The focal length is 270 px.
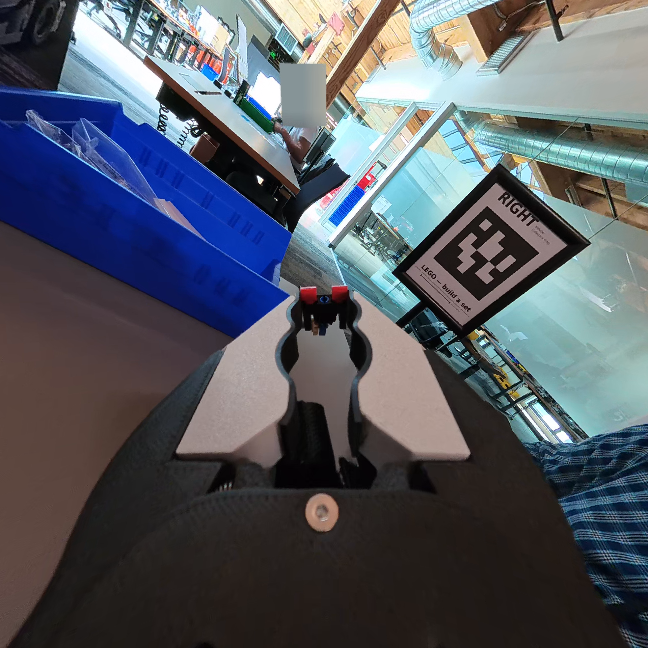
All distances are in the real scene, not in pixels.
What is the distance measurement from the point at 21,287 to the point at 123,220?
9.5cm

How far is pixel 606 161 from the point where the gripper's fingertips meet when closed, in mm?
3742

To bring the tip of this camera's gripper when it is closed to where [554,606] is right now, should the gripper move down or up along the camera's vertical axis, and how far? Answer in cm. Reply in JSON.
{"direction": "down", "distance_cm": 5.6}

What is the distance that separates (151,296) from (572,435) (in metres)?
2.859

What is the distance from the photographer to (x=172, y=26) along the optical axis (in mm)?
4109

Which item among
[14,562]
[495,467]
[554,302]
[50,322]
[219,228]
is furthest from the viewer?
[554,302]

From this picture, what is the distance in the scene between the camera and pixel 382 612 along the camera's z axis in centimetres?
3.9

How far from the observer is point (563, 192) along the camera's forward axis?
3688mm

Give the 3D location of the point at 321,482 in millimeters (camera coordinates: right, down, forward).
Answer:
(-3, 169, 289)

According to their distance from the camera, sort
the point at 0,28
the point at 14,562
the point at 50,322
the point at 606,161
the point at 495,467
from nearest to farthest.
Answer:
1. the point at 495,467
2. the point at 14,562
3. the point at 50,322
4. the point at 0,28
5. the point at 606,161

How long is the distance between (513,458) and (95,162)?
0.372m

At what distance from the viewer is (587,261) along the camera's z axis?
1.732 m

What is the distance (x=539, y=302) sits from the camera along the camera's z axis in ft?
6.072

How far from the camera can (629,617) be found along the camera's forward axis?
0.835 ft

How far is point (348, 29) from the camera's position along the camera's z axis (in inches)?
191.85

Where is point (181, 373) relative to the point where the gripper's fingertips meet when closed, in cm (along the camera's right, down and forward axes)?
(-14.1, 6.4, 11.7)

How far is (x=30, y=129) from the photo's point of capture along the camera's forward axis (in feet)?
0.665

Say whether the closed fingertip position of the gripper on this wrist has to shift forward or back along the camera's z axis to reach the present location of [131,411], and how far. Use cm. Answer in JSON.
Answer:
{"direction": "forward", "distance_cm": 6.5}

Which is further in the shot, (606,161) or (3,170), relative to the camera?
(606,161)

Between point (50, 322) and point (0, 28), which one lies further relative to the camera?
point (0, 28)

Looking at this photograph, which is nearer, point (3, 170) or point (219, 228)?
point (3, 170)

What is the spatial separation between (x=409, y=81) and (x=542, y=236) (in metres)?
5.478

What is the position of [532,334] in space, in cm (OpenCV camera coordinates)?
(140.1, 7.4, 183.1)

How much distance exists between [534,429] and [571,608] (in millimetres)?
3343

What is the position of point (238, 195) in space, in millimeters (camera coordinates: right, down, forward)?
(-135, -202, 427)

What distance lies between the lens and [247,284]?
0.296 meters

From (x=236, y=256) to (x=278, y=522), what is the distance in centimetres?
47.7
